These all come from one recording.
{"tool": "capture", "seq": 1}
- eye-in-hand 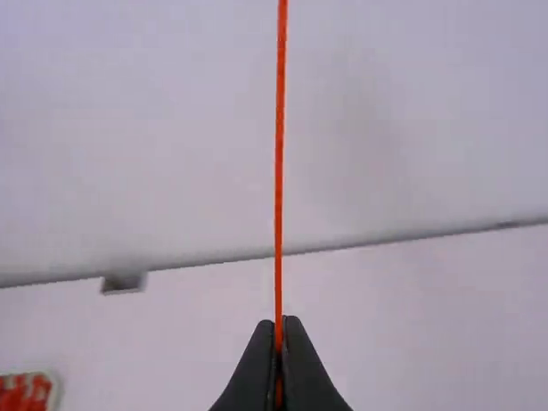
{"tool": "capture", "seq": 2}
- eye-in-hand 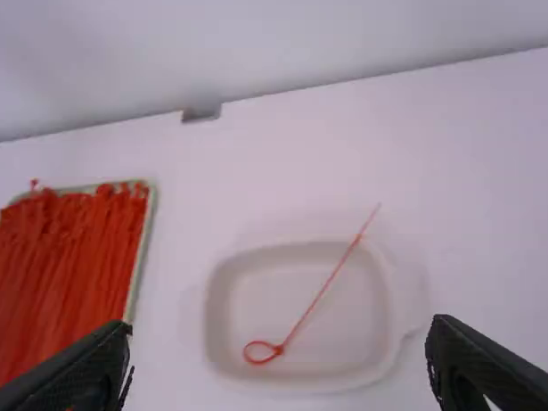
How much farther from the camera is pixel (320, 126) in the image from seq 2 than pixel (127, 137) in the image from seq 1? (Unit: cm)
11.2
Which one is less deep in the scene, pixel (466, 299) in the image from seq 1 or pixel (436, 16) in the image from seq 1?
pixel (436, 16) in the image from seq 1
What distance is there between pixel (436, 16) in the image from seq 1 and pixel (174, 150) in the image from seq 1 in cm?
28.0
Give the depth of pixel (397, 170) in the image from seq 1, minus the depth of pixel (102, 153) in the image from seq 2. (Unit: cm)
-13.8
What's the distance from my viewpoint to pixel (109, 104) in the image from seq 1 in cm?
33.7
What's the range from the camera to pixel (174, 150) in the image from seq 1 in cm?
38.2
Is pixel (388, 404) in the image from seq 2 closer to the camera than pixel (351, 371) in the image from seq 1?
yes
